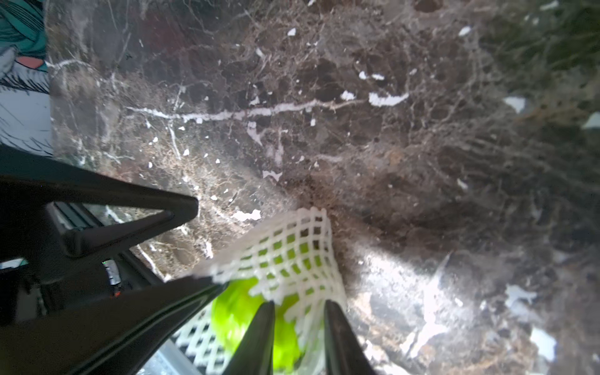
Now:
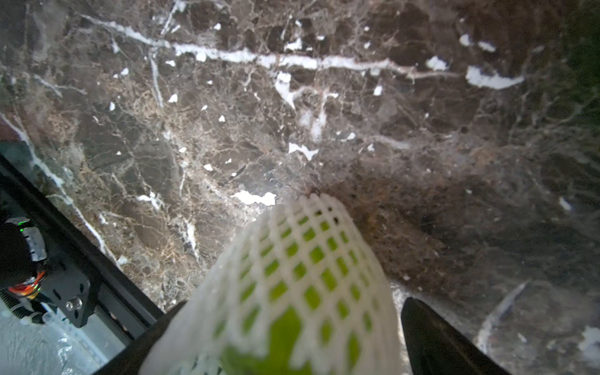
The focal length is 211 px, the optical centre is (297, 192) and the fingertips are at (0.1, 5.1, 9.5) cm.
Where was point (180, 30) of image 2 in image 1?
[184, 105]
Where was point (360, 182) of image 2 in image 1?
[314, 192]
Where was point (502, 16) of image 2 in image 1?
[383, 54]
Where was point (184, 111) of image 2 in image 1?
[194, 160]
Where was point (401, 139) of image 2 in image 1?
[335, 154]
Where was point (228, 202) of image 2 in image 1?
[230, 221]
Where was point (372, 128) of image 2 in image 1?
[314, 150]
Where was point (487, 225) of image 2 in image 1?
[410, 210]
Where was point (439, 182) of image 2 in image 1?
[367, 182]
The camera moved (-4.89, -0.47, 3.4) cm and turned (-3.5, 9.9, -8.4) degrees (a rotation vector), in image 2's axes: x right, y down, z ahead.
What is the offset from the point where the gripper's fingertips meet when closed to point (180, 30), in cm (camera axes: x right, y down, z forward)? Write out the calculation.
In image 1: (184, 105)
Lens distortion: small
With the camera's turn undone = (184, 105) rotated by (3.5, -9.9, 8.4) degrees = (145, 57)
Parallax in x = 145 - 180 = -35 px
Pixels from centre = 145 - 297 = -152 px
Depth = (focal length · move right - pixels from centre · move ahead) / parallax = (211 · (-4.89) - (-152) · 3.4) / (-35) = (-1031.79 - (-516.8)) / (-35) = -514.99 / (-35) = 14.7 cm
Right of the camera ≈ -8.2 cm
Down from the camera ≈ -10.6 cm
Offset = (right, down, depth) - fingertips = (-8.2, -10.6, 14.7) - (0.1, 5.1, 9.5) = (-8.3, -15.7, 5.2) cm
Between the fingers? no
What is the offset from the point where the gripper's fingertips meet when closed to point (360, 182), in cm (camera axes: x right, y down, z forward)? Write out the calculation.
In image 1: (314, 192)
Lens distortion: small
With the camera's turn undone = (314, 192) rotated by (3.5, -9.9, 8.4) degrees = (278, 179)
Parallax in x = 278 - 360 = -82 px
Pixels from centre = 278 - 297 = -19 px
Depth = (focal length · move right - pixels from centre · move ahead) / parallax = (211 · (-4.89) - (-19) · 3.4) / (-82) = (-1031.79 - (-64.6)) / (-82) = -967.19 / (-82) = 11.8 cm
Right of the camera = (x - centre x) · depth / focal length = (360 - 297) · 11.8 / 211 = 3.5 cm
Down from the camera = (y - centre y) · depth / focal length = (182 - 192) · 11.8 / 211 = -0.6 cm
Offset = (right, down, depth) - fingertips = (3.5, -0.6, 11.8) - (0.1, 5.1, 9.5) = (3.4, -5.7, 2.3) cm
Between the fingers? no
